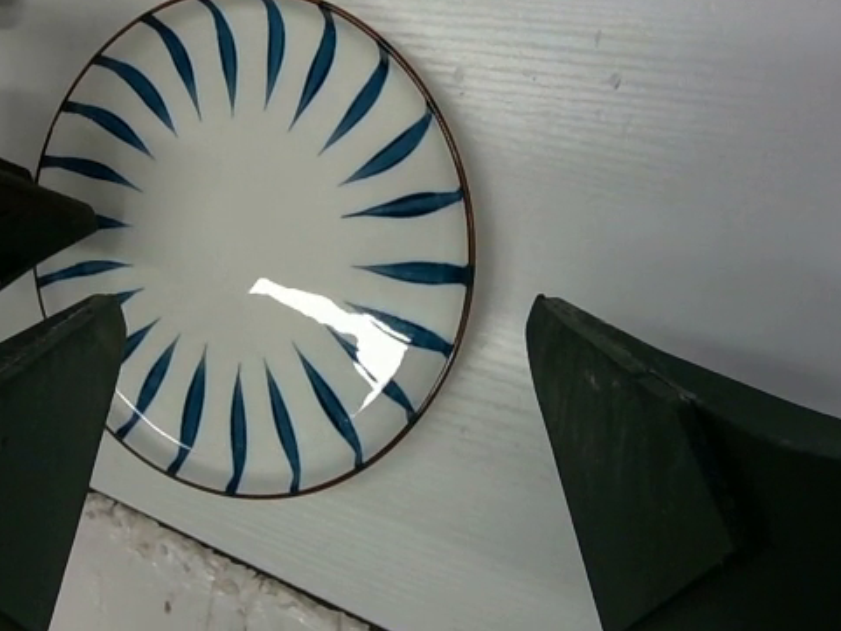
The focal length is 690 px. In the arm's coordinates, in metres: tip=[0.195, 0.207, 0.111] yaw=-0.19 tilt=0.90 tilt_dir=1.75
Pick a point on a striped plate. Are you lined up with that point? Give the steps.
Striped plate: at (257, 236)
Going straight down, the gripper lands at: (451, 262)
Error right in the picture ~ -0.082 m
Error up in the picture ~ 0.007 m
Picture right, in the arm's axes = (cos(yaw), sin(yaw)) = (cos(-0.19), sin(-0.19)) = (0.982, -0.189)
Picture up, in the arm's axes = (-sin(yaw), cos(yaw)) = (0.189, 0.982)
Move = error right * picture right + error up * picture up = -0.082 * (0.982, -0.189) + 0.007 * (0.189, 0.982) = (-0.079, 0.022) m
Goal = tip + move = (0.195, 0.207) + (-0.079, 0.022) = (0.116, 0.229) m
Length of the move = sqrt((-0.079)**2 + 0.022**2) = 0.082 m
Lined up (within 0.02 m)? 0.082 >= 0.02, so no
